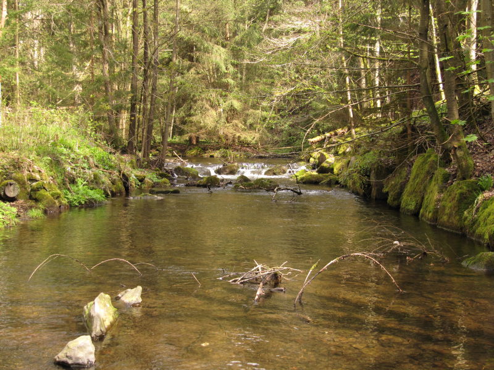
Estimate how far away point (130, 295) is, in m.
5.32
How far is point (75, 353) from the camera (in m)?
3.80
